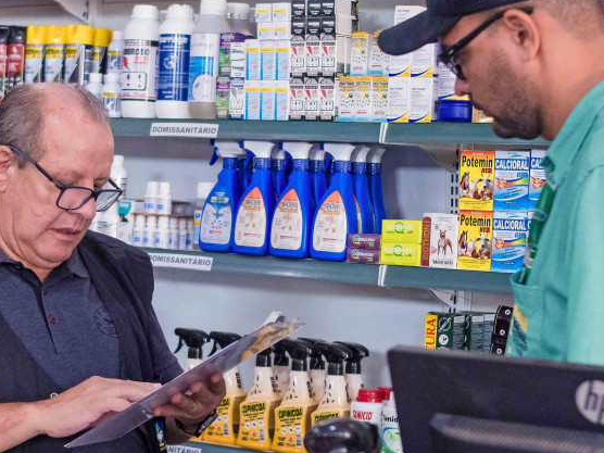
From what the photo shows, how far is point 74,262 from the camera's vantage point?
2.16 metres

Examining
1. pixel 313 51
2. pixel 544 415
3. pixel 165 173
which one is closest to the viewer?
pixel 544 415

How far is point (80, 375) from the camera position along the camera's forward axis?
2.02m

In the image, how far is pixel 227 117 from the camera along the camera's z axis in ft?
10.6

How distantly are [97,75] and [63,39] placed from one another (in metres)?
0.21

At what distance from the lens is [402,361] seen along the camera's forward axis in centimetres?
91

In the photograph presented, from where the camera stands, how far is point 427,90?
9.50 feet

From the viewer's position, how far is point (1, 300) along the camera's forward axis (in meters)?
1.99

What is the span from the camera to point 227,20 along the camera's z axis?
3287 mm

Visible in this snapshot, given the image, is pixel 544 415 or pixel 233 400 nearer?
pixel 544 415

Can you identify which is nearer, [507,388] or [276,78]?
[507,388]

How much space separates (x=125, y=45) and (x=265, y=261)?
865mm

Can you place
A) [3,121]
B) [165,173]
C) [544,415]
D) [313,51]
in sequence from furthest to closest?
[165,173] > [313,51] > [3,121] > [544,415]

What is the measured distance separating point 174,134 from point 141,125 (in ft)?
0.50

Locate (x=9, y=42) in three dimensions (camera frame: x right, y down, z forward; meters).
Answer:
(-1.04, -0.65, 3.68)

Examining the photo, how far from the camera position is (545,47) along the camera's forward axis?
133 cm

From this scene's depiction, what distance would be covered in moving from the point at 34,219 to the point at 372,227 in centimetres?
136

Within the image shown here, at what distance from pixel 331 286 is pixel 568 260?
2.38 m

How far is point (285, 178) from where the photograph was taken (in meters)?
3.27

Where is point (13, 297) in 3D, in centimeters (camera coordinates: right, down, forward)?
(-56, 14, 201)

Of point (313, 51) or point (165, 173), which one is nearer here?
point (313, 51)

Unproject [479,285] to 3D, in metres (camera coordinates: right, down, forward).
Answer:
(0.48, 0.16, 2.83)

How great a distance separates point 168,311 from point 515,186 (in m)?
1.58
